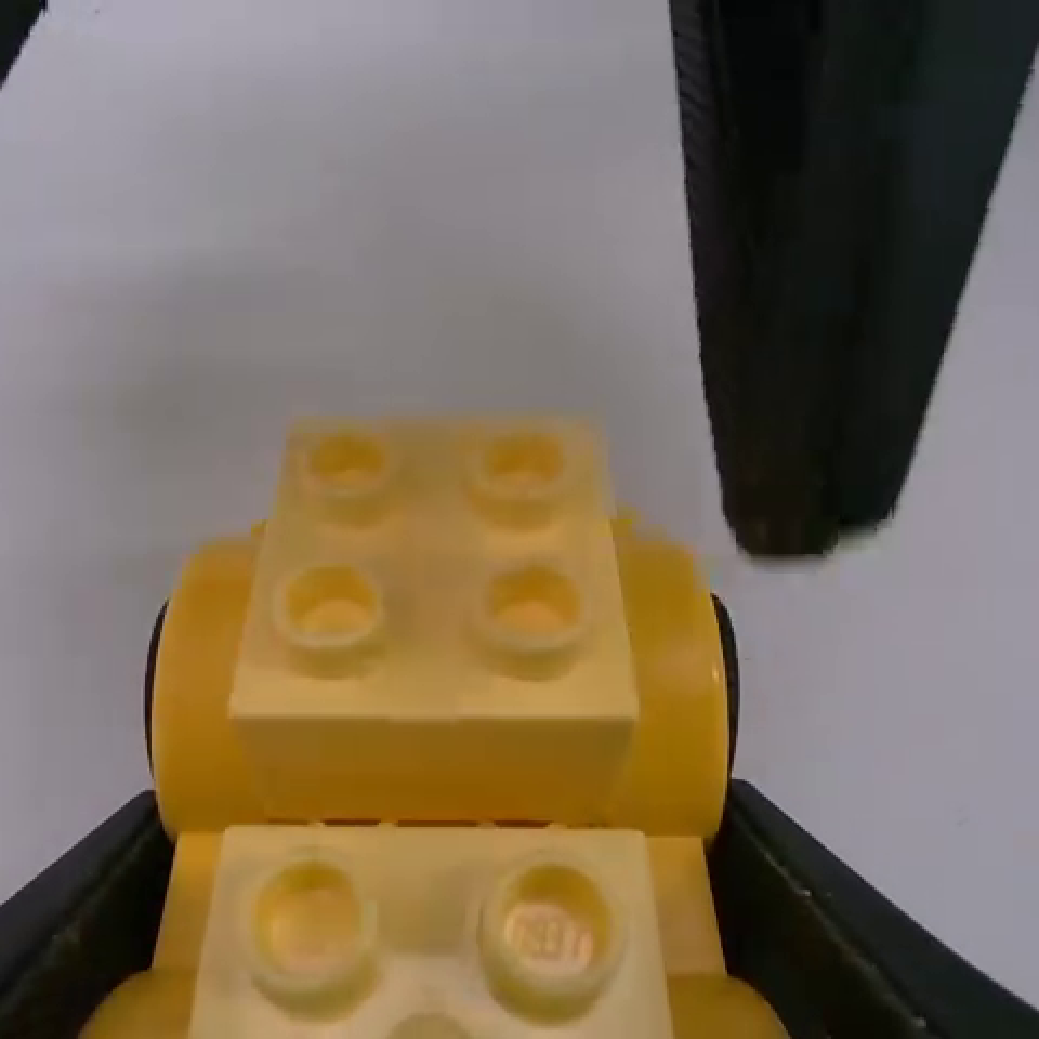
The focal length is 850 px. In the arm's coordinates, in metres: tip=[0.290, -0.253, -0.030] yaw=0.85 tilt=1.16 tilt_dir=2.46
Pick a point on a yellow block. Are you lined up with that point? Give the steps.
Yellow block: pixel (403, 931)
Spot straight below the gripper: (447, 834)
Error right in the image ≈ 0.000 m
Error up in the image ≈ -0.018 m
Image right, in the arm's axes = (cos(yaw), sin(yaw)) = (cos(0.85), sin(0.85)) = (0.660, 0.751)
Image up, in the arm's axes = (-sin(yaw), cos(yaw)) = (-0.751, 0.660)
Move = error right × image right + error up × image up = 0.000 × (0.660, 0.751) + (-0.018) × (-0.751, 0.660) = (0.014, -0.012) m
Target = tip + move = (0.290, -0.253) + (0.014, -0.012) = (0.304, -0.265) m
Length of the move = √(0.014² + (-0.012)²) = 0.018 m
Lined up (within 0.02 m)? 0.018 < 0.02, so yes
